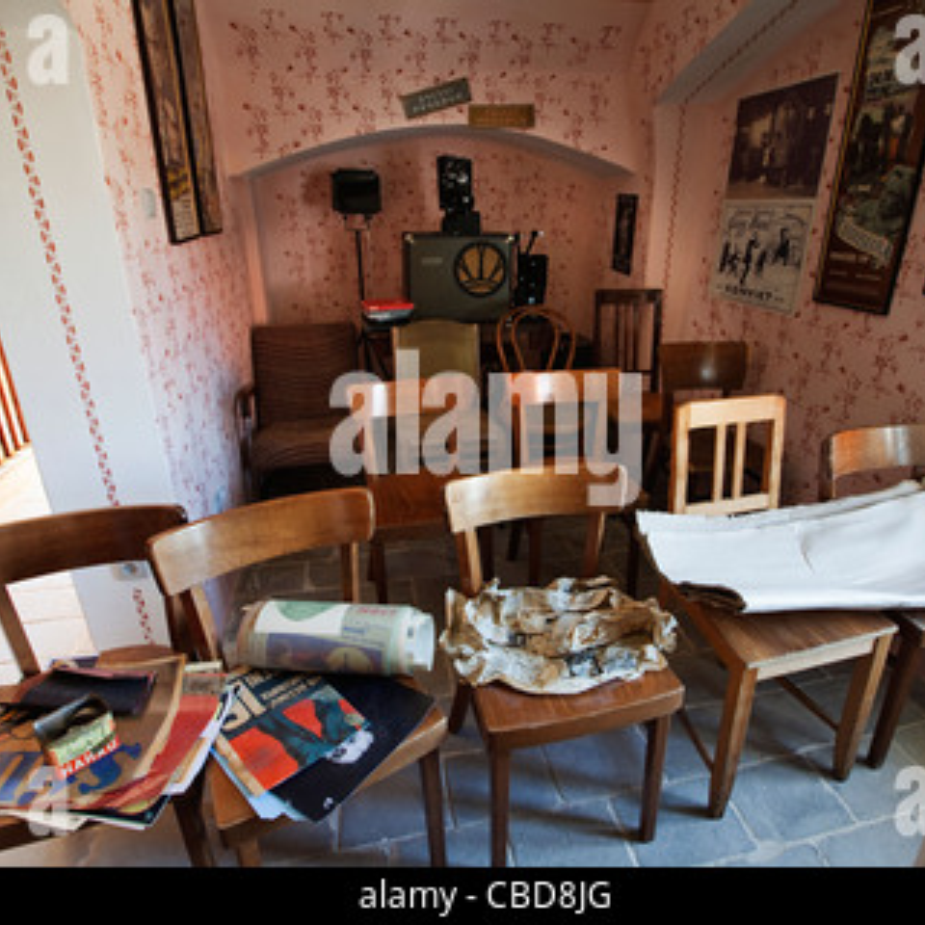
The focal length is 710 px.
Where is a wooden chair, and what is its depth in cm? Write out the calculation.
Position in the image: (764, 631)
Endpoints: (715, 400), (839, 779)
Span in pixels = √((839 − 715)² + (779 − 400)²) = 399 px
Real span ≈ 84.1 cm
Depth = focal length × real span ÷ span in pixels = 710 × 84.1 ÷ 399 = 149.7 cm
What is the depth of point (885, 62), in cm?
199.1
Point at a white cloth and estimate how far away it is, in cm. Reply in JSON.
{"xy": [848, 553], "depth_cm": 164.4}
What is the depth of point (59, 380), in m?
1.637
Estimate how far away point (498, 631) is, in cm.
147.1
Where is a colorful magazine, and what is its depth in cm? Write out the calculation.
Position in the image: (281, 726)
Endpoints: (218, 755), (342, 698)
Span in pixels = √((342 − 218)² + (755 − 698)²) = 136 px
Real span ≈ 23.1 cm
Depth = focal length × real span ÷ span in pixels = 710 × 23.1 ÷ 136 = 120.6 cm
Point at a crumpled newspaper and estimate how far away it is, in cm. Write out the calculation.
Position in the image: (556, 634)
Endpoints: (440, 637), (674, 634)
Span in pixels = √((674 − 440)² + (637 − 634)²) = 234 px
Real span ≈ 48.0 cm
Depth = focal length × real span ÷ span in pixels = 710 × 48.0 ÷ 234 = 145.6 cm
